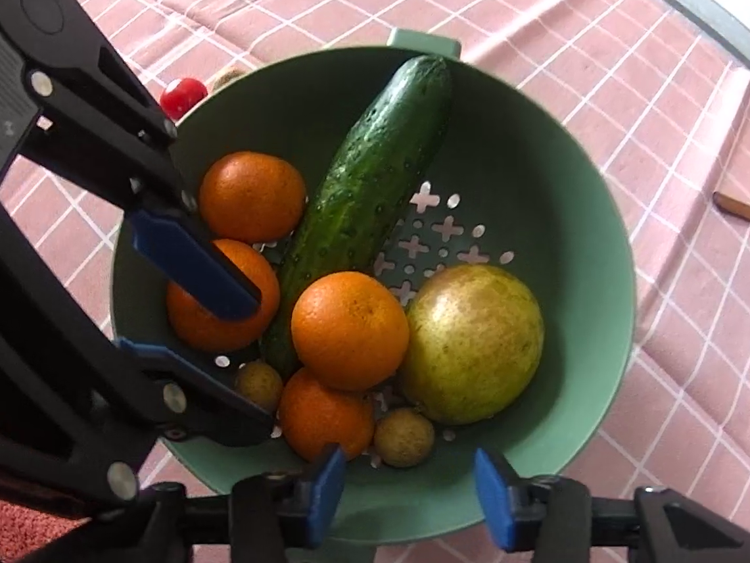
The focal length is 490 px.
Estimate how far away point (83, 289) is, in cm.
22.3
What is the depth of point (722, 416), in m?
0.249
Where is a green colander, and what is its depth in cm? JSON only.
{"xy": [511, 193], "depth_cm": 22.4}
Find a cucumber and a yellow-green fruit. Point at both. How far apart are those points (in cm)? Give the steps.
Cucumber: at (387, 152), depth ≈ 18.3 cm
Yellow-green fruit: at (475, 348), depth ≈ 17.7 cm
Difference in the image plane ≈ 8.2 cm
Depth difference = 18.3 - 17.7 = 0.6 cm
Total distance = sqrt(difference in the image plane^2 + depth difference^2) = sqrt(8.2^2 + 0.6^2) = 8.2 cm
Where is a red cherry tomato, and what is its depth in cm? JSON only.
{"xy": [183, 93], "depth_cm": 23.5}
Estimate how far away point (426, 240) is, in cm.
25.1
